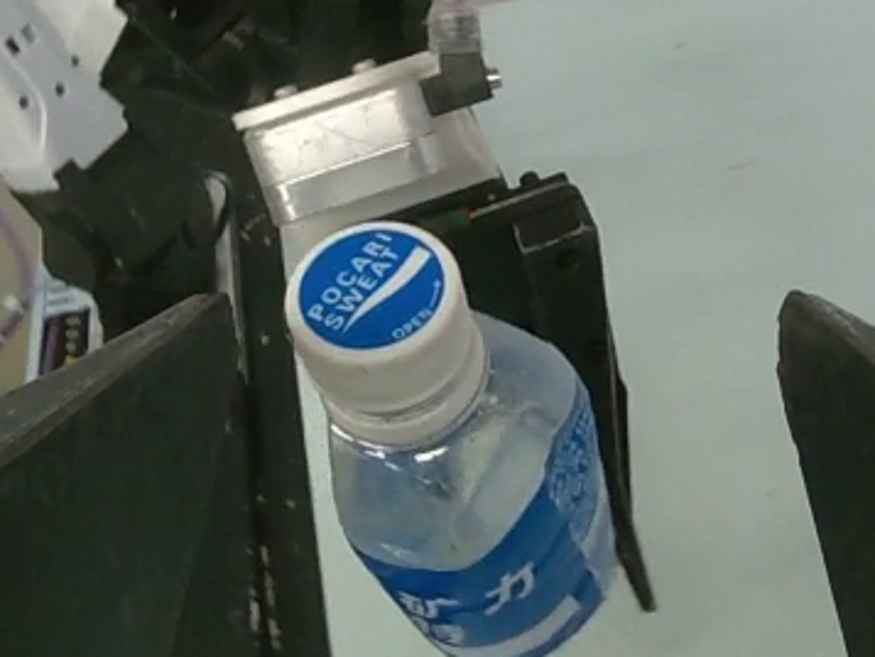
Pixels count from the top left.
- Do the gripper's fingertips sit more than 6 cm away from the blue label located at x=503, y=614, measured in a straight line? Return a boolean.
- true
- Given the Pocari Sweat bottle, is the blue label down or up from it in the picture?
- down
